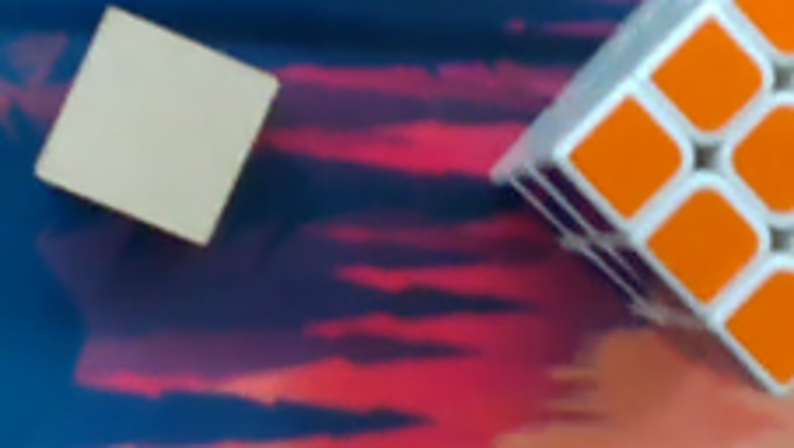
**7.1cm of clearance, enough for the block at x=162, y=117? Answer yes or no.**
Yes.

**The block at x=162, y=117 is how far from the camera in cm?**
26cm.

